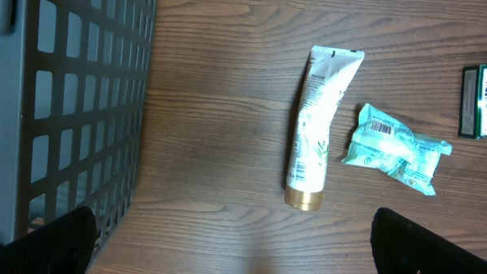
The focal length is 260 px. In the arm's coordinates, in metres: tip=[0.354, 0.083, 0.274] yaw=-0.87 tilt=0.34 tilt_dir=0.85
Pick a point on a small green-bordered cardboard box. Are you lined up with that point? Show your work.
Small green-bordered cardboard box: at (473, 101)
Going straight down, the gripper lands at: (239, 130)
Offset right in the image ≈ 0.302 m
Offset up in the image ≈ 0.045 m
Image right, in the arm's axes = (cos(yaw), sin(yaw)) = (cos(-0.87), sin(-0.87)) = (0.645, -0.764)
Image up, in the arm's axes = (-sin(yaw), cos(yaw)) = (0.764, 0.645)
Move = offset right * image right + offset up * image up = 0.302 * (0.645, -0.764) + 0.045 * (0.764, 0.645) = (0.229, -0.202) m
Goal = tip + move = (0.354, 0.083) + (0.229, -0.202) = (0.583, -0.119) m
Distance to move = sqrt(0.229^2 + (-0.202)^2) = 0.305 m
Lined up (within 0.02 m)? 0.305 >= 0.02, so no
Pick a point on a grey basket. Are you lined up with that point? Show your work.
Grey basket: at (59, 70)
Going straight down, the gripper lands at: (239, 130)
Offset right in the image ≈ -0.102 m
Offset up in the image ≈ 0.060 m
Image right, in the arm's axes = (cos(yaw), sin(yaw)) = (cos(-0.87), sin(-0.87)) = (0.645, -0.764)
Image up, in the arm's axes = (-sin(yaw), cos(yaw)) = (0.764, 0.645)
Move = offset right * image right + offset up * image up = -0.102 * (0.645, -0.764) + 0.060 * (0.764, 0.645) = (-0.020, 0.117) m
Goal = tip + move = (0.354, 0.083) + (-0.020, 0.117) = (0.334, 0.200) m
Distance to move = sqrt((-0.020)^2 + 0.117^2) = 0.119 m
Lined up (within 0.02 m)? 0.119 >= 0.02, so no
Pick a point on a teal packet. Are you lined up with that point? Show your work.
Teal packet: at (396, 151)
Going straight down, the gripper lands at: (239, 130)
Offset right in the image ≈ 0.194 m
Offset up in the image ≈ -0.018 m
Image right, in the arm's axes = (cos(yaw), sin(yaw)) = (cos(-0.87), sin(-0.87)) = (0.645, -0.764)
Image up, in the arm's axes = (-sin(yaw), cos(yaw)) = (0.764, 0.645)
Move = offset right * image right + offset up * image up = 0.194 * (0.645, -0.764) + (-0.018) * (0.764, 0.645) = (0.111, -0.160) m
Goal = tip + move = (0.354, 0.083) + (0.111, -0.160) = (0.465, -0.077) m
Distance to move = sqrt(0.111^2 + (-0.160)^2) = 0.195 m
Lined up (within 0.02 m)? 0.195 >= 0.02, so no
